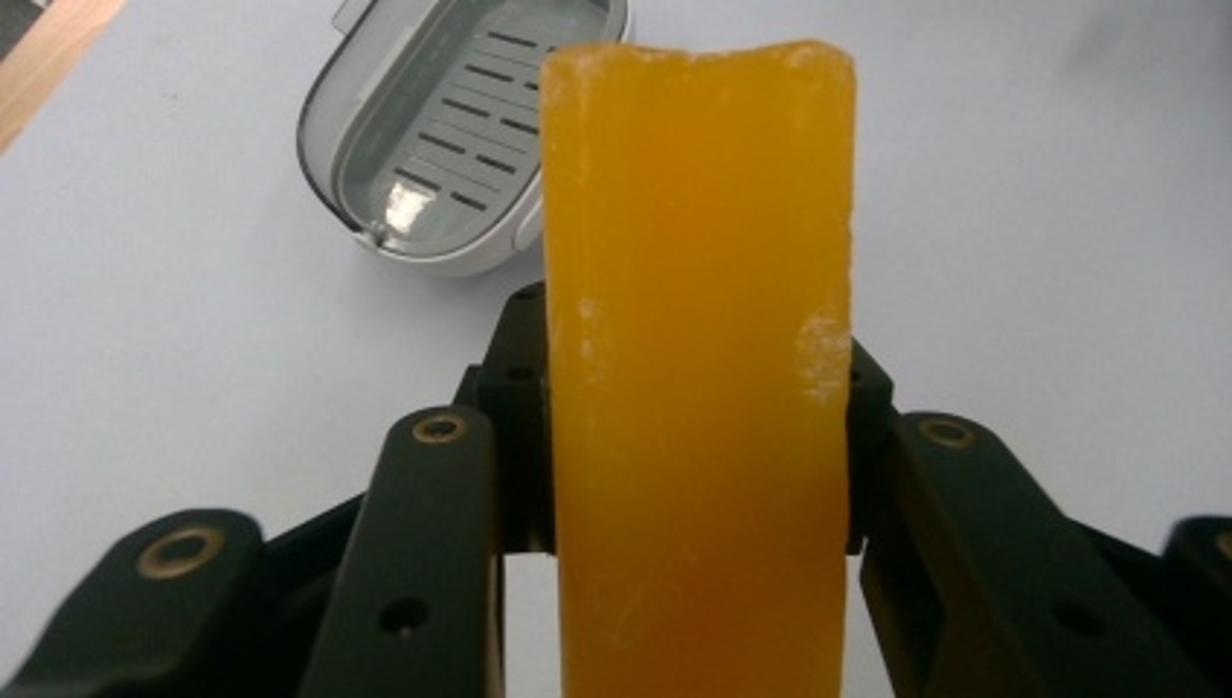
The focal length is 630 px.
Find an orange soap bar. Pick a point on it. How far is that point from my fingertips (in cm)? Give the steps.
Where the fingertips would meet: at (672, 360), depth ≈ 11.2 cm
Orange soap bar: at (698, 141), depth ≈ 6.9 cm
Forward = object depth - fingertip depth = 6.9 - 11.2 = -4.3 cm
Right of the fingertips ≈ -0.1 cm
Down from the fingertips ≈ -2.5 cm
Distance = √(forward² + right² + down²) = √((-4.3)² + (-0.1)² + (-2.5)²) = 5.0 cm
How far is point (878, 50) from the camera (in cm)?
25.9
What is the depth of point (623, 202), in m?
0.070
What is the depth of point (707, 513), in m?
0.075
